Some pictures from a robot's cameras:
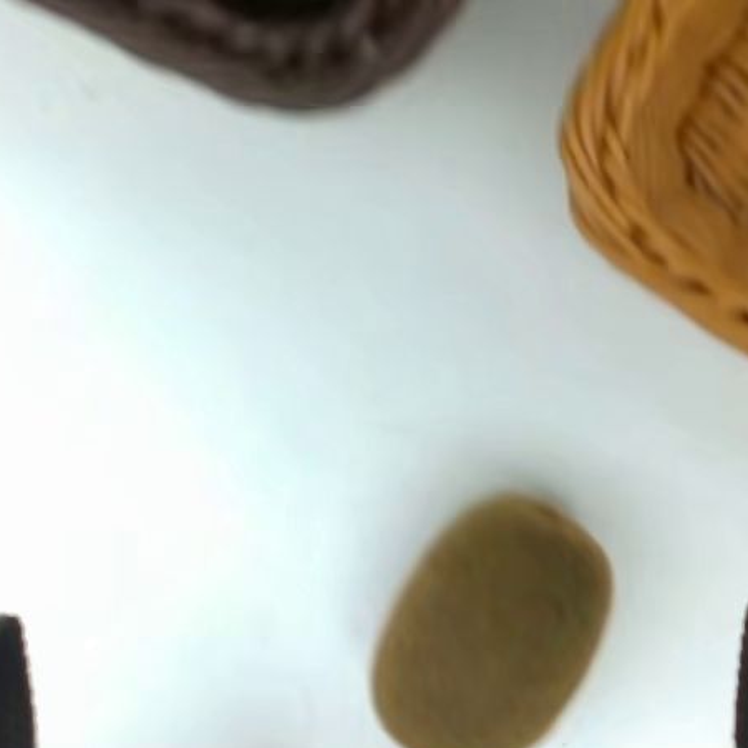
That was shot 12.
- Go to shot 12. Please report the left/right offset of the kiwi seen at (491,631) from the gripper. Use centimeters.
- right by 3.6cm
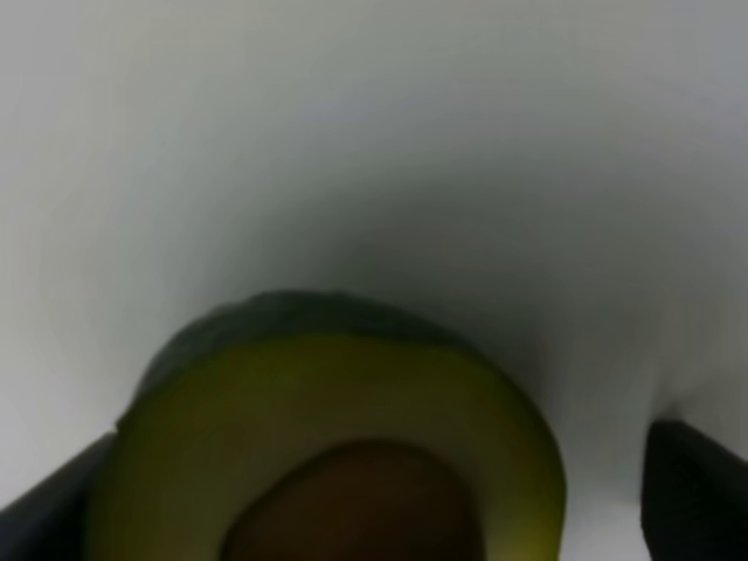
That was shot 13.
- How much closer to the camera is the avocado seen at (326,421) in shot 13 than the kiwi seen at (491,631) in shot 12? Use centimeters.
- 18.8cm
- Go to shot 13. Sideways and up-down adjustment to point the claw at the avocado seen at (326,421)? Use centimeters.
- left by 1.1cm / up by 2.4cm
